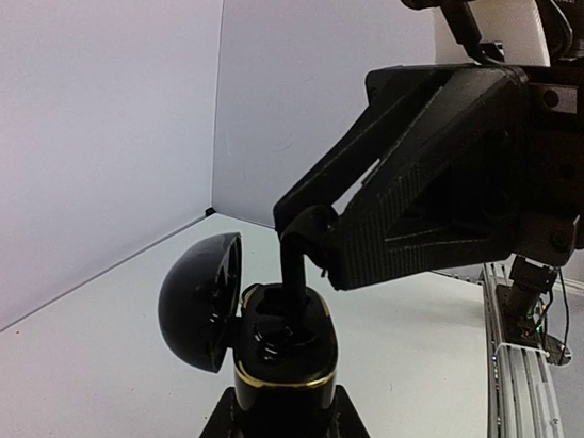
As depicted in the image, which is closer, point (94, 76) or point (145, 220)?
point (94, 76)

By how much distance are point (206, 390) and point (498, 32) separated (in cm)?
47.3

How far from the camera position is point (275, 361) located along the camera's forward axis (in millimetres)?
77

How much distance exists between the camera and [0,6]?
0.328 meters

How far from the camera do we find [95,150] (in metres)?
0.589

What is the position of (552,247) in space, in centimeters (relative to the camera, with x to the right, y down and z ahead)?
(9.2, 1.0, 10.5)

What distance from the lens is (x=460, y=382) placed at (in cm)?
46.5

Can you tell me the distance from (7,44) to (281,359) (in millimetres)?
569

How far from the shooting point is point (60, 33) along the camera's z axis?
440mm

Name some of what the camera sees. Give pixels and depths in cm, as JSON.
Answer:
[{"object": "black charging case", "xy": [284, 376], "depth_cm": 7.4}, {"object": "black earbud", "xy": [293, 273], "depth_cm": 9.4}]

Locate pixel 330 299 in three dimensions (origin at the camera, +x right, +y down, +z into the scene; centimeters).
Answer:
(7.2, 14.9, 65.4)

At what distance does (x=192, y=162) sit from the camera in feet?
2.894

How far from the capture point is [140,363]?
1.481 feet

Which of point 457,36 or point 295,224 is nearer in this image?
point 295,224

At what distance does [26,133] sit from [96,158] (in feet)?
0.528

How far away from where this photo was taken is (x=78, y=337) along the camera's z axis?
0.472 meters

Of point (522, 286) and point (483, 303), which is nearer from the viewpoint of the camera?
point (522, 286)

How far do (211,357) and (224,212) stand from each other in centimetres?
94.6
